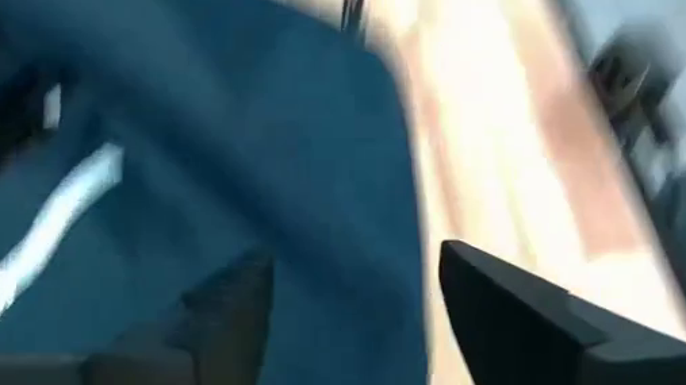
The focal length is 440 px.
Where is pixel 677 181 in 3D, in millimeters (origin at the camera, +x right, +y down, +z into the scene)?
(239, -8, 322)

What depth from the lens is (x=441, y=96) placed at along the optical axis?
343mm

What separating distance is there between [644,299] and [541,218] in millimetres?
81

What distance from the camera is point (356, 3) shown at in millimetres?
374

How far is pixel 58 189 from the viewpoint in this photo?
24.7cm

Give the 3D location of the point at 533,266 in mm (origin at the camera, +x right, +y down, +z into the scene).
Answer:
(127, 50, 298)

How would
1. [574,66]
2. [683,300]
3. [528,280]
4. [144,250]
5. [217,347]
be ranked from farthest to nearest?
[574,66]
[683,300]
[144,250]
[528,280]
[217,347]

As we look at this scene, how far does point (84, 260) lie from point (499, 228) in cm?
25.9

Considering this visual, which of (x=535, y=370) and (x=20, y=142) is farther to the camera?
(x=20, y=142)

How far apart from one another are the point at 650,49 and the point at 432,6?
0.164 m

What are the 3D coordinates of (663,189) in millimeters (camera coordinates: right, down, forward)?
(230, -2, 323)

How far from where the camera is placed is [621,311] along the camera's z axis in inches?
11.43

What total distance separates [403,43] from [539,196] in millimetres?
160

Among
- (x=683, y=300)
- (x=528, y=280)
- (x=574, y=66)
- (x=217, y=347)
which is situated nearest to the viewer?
(x=217, y=347)

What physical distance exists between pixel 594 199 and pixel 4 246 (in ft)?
1.244

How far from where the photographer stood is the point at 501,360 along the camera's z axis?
3.12 inches

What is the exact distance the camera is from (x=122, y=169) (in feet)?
0.824

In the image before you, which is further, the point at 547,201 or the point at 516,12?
the point at 516,12

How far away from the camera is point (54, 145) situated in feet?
0.845

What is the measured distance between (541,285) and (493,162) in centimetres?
25.7

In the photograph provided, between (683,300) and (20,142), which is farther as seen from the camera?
(683,300)

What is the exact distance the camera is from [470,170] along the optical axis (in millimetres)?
321

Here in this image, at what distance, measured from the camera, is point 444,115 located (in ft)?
1.106
